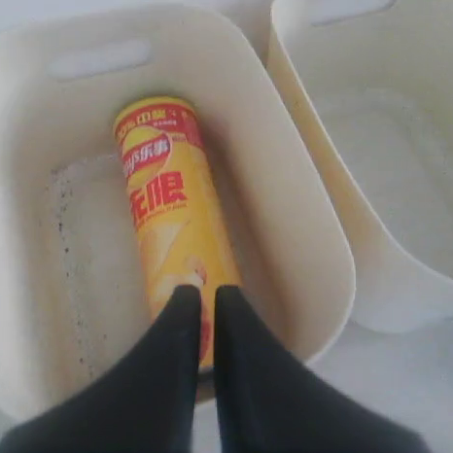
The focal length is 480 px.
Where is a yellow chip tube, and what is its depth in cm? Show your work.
Location: (162, 224)
Edges: (137, 240), (225, 223)
Apparent size = √((225 - 137)² + (240 - 223)²) = 90 px
Real size ≈ 6.4 cm
Distance from the camera = focal length × real size / apparent size = 480 × 6.4 / 90 = 34.1 cm
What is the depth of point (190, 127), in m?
0.374
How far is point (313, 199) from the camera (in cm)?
24.8
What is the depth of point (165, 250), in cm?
32.2
